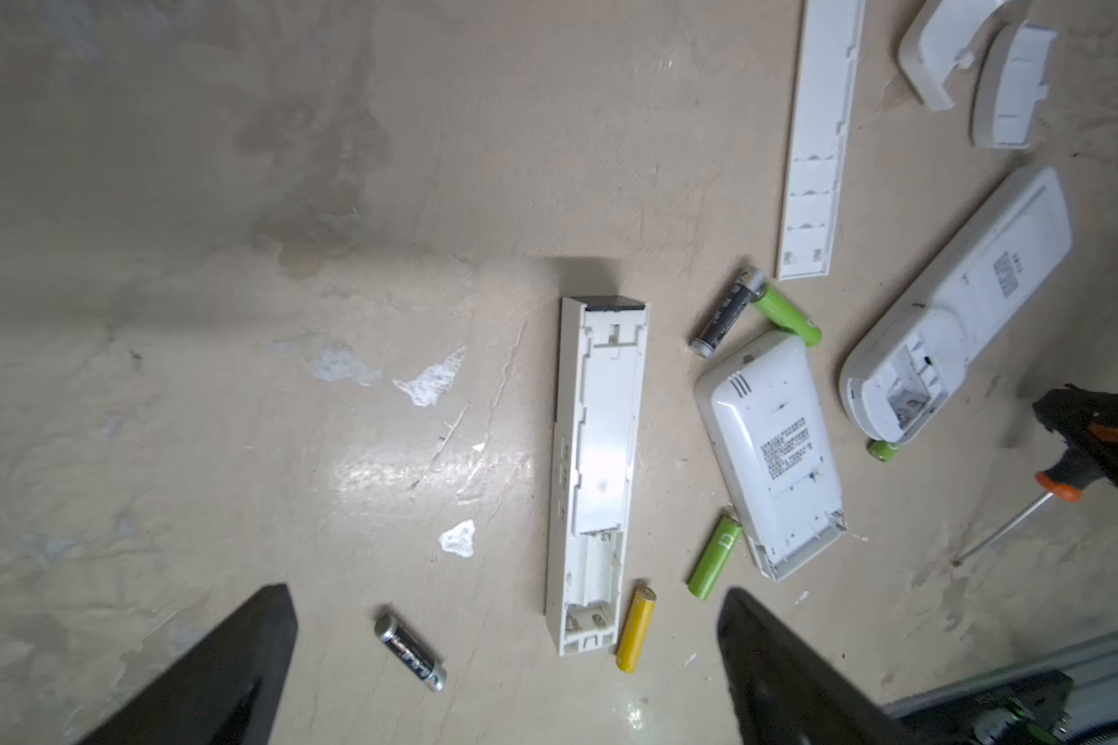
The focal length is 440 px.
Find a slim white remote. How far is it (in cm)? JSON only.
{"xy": [595, 470], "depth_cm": 17.8}
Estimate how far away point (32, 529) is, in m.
0.150
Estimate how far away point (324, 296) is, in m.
0.157
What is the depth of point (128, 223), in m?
0.137
